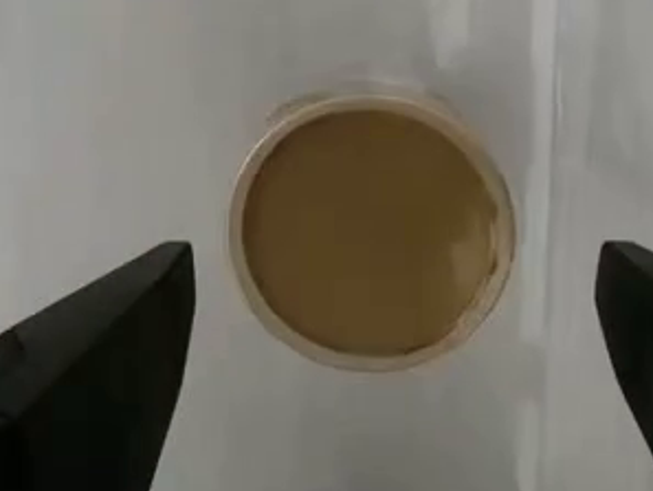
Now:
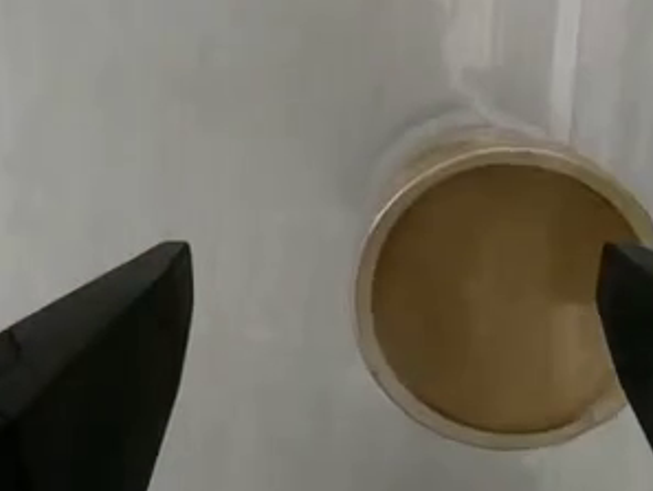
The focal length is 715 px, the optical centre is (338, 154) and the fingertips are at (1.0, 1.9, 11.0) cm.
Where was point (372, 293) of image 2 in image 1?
[243, 234]
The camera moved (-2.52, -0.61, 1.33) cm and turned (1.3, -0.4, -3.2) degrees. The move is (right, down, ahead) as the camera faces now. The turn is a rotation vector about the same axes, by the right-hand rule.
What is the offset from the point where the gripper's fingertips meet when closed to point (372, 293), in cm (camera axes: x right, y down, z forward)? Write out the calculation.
In image 1: (243, 234)
Lens distortion: small
Without the rotation = (243, 234) rotated by (-1.3, 0.4, 3.2) degrees = (243, 245)
Disparity in x = 243 - 372 = -129 px
Pixels from centre = 243 - 338 = -95 px
Depth = (focal length * move right - pixels from centre * move ahead) / disparity = (715 * (-2.52) - (-95) * 1.33) / (-129) = (-1801.8 - (-126.35)) / (-129) = -1675.45 / (-129) = 13.0 cm
Right of the camera = (x - centre x) * depth / focal length = (372 - 338) * 13.0 / 715 = 0.6 cm
Down from the camera = (y - centre y) * depth / focal length = (293 - 154) * 13.0 / 715 = 2.5 cm
Offset = (right, down, depth) - fingertips = (0.6, 2.5, 13.0) - (1.0, 1.9, 11.0) = (-0.4, 0.6, 2.0) cm
If I closed now, would that point be between the fingertips? no
